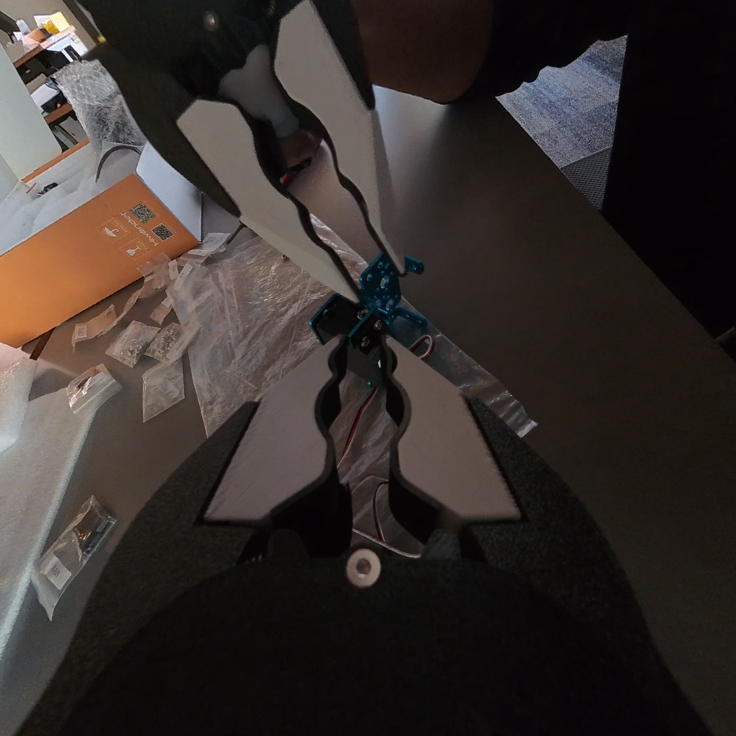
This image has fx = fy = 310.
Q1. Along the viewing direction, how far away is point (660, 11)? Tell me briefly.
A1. 159 mm.

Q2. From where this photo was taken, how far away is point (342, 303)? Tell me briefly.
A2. Roughly 166 mm from the viewpoint.

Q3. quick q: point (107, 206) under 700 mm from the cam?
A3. yes

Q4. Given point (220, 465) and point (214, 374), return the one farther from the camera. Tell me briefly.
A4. Point (214, 374), I'd say.

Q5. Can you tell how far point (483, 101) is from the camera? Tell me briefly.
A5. Point (483, 101) sits about 327 mm away.

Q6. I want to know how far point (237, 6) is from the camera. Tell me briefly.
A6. Approximately 110 mm.

